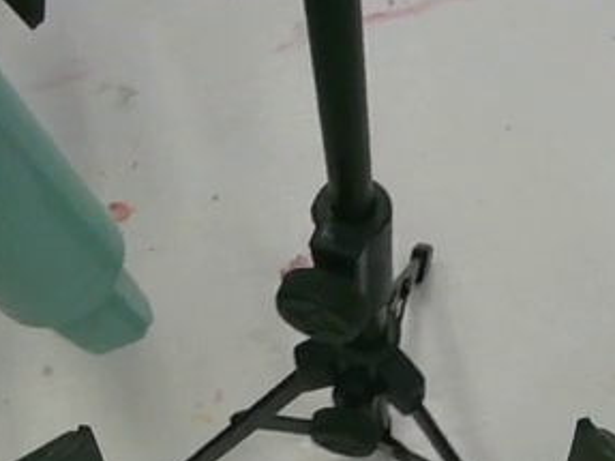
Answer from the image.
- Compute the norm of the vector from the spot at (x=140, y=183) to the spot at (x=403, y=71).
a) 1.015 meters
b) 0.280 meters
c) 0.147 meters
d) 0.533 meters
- c
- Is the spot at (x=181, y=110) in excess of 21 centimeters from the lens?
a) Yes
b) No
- a
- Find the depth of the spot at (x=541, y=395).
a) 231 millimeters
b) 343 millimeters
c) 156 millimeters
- b
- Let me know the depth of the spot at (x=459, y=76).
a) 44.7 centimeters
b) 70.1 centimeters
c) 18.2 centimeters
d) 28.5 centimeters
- a
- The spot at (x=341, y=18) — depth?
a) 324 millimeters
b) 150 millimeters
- b
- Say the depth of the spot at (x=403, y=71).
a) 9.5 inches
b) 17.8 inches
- b
